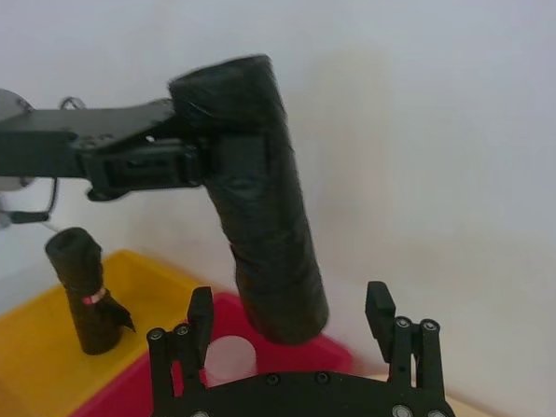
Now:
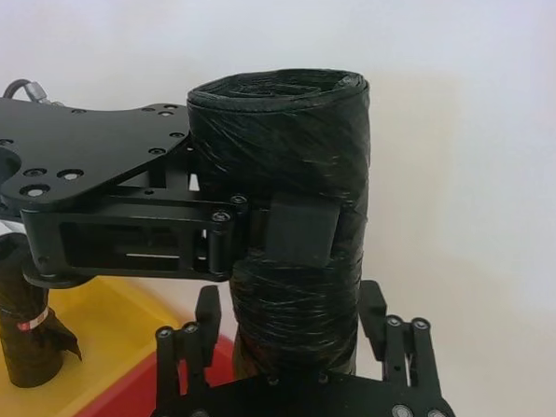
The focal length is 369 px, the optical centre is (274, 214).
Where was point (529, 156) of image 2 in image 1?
[446, 102]
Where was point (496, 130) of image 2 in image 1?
[419, 86]
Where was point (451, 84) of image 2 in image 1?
[380, 56]
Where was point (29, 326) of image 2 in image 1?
[91, 300]
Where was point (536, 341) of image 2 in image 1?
[483, 252]
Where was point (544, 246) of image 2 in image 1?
[471, 172]
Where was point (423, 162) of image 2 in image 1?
[373, 121]
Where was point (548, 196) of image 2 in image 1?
[465, 131]
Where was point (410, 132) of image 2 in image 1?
[359, 99]
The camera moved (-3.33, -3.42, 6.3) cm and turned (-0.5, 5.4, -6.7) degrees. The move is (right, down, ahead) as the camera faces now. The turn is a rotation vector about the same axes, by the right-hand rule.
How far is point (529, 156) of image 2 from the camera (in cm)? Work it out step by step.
In image 1: (446, 102)
Lens distortion: small
Without the rotation = (446, 102) rotated by (0.5, -5.4, 6.7) degrees = (417, 121)
Disparity in x = 417 - 529 = -112 px
Pixels from centre = 417 - 274 = 143 px
Depth = (focal length * move right - pixels from centre * move ahead) / disparity = (369 * (-3.33) - 143 * 6.3) / (-112) = (-1228.77 - 900.9) / (-112) = -2129.67 / (-112) = 19.0 cm
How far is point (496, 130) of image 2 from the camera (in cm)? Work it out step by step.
In image 1: (419, 86)
Lens distortion: small
Without the rotation = (419, 86) rotated by (0.5, -5.4, 6.7) degrees = (394, 102)
Disparity in x = 394 - 496 = -102 px
Pixels from centre = 394 - 274 = 120 px
Depth = (focal length * move right - pixels from centre * move ahead) / disparity = (369 * (-3.33) - 120 * 6.3) / (-102) = (-1228.77 - 756) / (-102) = -1984.77 / (-102) = 19.5 cm
